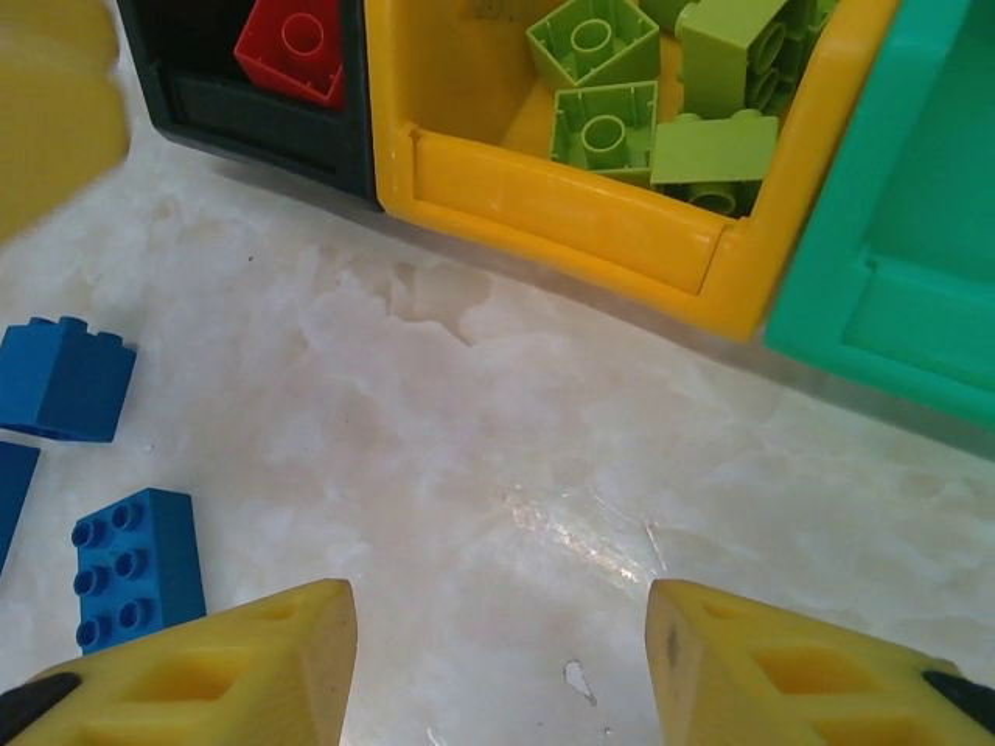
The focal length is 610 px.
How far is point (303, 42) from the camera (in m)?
0.193
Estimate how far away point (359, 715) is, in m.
0.179
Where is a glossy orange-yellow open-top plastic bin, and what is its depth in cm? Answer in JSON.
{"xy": [460, 104], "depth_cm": 19.0}
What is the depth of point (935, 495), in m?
0.152
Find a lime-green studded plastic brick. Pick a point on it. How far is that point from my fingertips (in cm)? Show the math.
Where the fingertips would meet: pixel (501, 610), depth ~ 9.3 cm
Lime-green studded plastic brick: pixel (593, 42), depth ~ 20.1 cm
Forward = object depth - fingertip depth = 20.1 - 9.3 = 10.8 cm
Right of the fingertips ~ 3.1 cm
Down from the fingertips ~ -14.7 cm
Straight-line distance = sqrt(forward**2 + right**2 + down**2) = sqrt(10.8**2 + 3.1**2 + (-14.7)**2) = 18.5 cm
